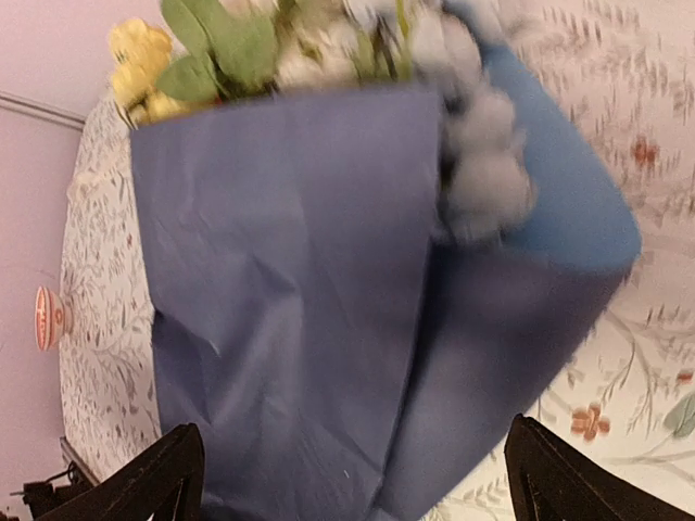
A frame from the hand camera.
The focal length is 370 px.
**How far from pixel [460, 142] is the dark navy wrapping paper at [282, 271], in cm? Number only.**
10

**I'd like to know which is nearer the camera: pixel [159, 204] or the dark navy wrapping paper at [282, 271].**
dark navy wrapping paper at [282, 271]

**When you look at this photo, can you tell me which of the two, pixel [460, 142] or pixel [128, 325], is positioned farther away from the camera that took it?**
pixel [128, 325]

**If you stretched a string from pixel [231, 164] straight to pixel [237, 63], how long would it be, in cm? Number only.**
6

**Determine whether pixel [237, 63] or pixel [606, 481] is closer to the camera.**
pixel [606, 481]

